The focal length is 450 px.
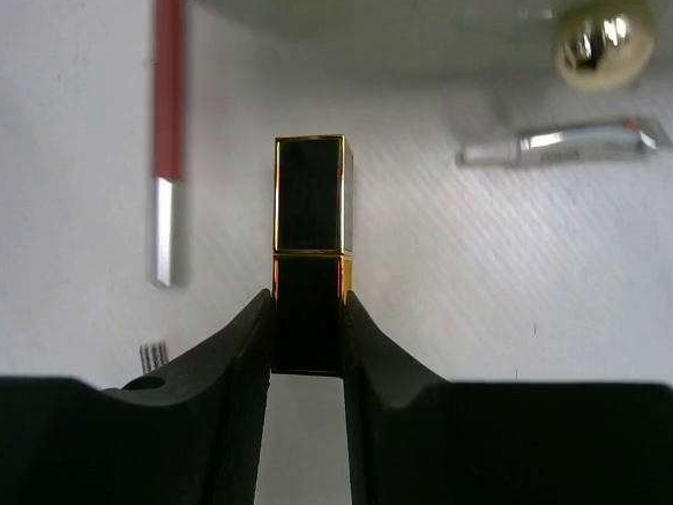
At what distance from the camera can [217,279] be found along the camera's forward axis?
0.584 feet

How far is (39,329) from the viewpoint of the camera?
0.18 m

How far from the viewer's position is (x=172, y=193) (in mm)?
179

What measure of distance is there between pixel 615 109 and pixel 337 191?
0.11m

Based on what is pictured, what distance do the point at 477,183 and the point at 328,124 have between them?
0.200 feet

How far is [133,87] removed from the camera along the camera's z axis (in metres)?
0.18

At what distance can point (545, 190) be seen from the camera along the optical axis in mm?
168

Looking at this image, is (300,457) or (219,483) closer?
(219,483)

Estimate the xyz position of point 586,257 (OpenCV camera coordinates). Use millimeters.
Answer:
(92, 2, 167)

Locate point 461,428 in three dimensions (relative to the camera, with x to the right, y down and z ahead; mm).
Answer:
(9, 13, 33)

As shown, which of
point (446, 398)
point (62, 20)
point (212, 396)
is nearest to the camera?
point (446, 398)

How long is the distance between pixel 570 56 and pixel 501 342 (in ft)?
0.33

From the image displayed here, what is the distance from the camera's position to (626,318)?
0.17 meters

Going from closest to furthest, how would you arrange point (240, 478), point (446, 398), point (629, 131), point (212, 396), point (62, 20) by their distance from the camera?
1. point (446, 398)
2. point (212, 396)
3. point (240, 478)
4. point (629, 131)
5. point (62, 20)

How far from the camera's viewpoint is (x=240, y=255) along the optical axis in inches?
6.98

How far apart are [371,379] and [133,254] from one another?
0.14 meters

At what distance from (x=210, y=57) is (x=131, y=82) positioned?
0.04m

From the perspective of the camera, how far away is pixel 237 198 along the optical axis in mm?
177

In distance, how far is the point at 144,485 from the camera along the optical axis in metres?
0.05

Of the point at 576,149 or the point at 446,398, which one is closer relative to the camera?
the point at 446,398

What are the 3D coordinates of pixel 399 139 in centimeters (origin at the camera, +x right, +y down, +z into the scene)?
(2.4, -4.3, 17.3)

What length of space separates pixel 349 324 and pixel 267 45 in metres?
0.12

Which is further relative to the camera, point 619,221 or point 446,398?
point 619,221
